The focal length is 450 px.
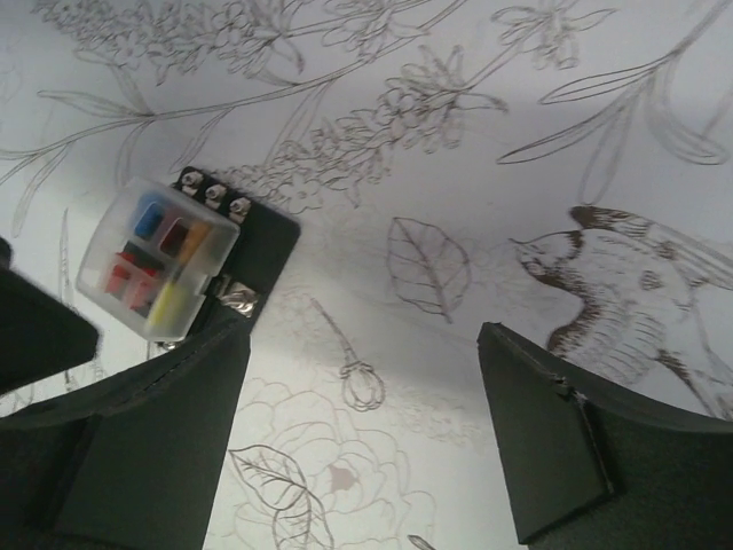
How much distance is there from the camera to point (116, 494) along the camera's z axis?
7.0 cm

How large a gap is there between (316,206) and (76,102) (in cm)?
15.9

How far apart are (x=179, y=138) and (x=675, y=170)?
0.735ft

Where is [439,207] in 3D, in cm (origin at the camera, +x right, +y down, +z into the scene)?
(3.0, -3.0, 19.3)

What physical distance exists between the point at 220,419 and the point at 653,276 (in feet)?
0.529

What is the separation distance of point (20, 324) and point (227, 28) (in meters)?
0.171

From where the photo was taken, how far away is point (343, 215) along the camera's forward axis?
8.03 inches

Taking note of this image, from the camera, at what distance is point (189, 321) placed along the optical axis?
20.1cm

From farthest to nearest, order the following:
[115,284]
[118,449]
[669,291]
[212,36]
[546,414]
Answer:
[212,36], [115,284], [669,291], [546,414], [118,449]

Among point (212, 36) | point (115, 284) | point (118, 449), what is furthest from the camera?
point (212, 36)

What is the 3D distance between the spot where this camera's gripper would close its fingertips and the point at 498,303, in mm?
69

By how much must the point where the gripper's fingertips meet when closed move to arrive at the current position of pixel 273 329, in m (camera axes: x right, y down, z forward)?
(-0.040, 0.006, 0.062)

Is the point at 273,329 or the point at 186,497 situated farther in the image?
the point at 273,329

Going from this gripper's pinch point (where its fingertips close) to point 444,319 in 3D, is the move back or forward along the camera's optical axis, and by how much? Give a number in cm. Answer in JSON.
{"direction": "forward", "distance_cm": 4.1}

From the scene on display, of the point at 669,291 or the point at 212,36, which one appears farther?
the point at 212,36

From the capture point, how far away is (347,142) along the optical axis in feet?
0.672

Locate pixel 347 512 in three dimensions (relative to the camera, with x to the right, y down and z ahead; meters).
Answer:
(-0.010, 0.104, 0.197)

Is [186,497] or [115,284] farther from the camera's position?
[115,284]

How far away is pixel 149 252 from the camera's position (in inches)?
7.69

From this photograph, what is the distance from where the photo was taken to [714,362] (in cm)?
16.4

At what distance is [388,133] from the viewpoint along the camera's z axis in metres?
0.200

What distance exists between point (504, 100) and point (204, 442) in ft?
0.556

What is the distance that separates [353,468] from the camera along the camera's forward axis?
0.197 m

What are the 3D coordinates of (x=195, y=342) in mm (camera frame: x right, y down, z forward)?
(-45, 17, 116)

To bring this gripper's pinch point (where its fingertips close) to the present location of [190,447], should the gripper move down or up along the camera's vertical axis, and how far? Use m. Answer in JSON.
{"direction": "down", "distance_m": 0.020}

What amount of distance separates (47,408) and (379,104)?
0.172 meters

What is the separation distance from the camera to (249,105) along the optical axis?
0.219 m
